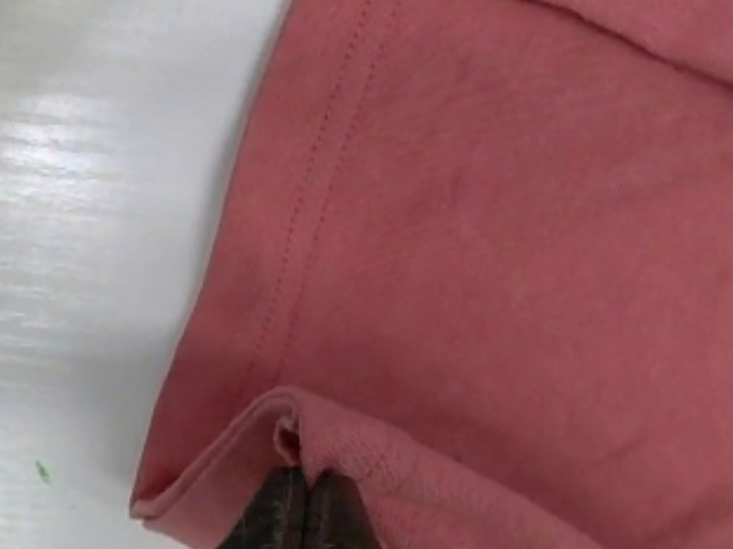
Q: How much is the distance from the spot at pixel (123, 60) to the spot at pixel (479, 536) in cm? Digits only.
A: 12.3
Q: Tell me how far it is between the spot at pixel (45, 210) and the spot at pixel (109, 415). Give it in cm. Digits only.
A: 4.6
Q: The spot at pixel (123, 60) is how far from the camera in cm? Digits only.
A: 19.2
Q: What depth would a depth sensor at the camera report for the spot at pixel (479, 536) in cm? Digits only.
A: 19.3
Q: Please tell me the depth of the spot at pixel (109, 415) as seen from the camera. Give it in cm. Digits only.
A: 20.0
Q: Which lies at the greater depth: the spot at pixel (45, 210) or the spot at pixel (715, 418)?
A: spot at pixel (715, 418)
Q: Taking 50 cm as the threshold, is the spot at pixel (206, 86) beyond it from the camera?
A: Nope.
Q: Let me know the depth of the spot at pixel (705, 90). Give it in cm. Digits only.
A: 21.3
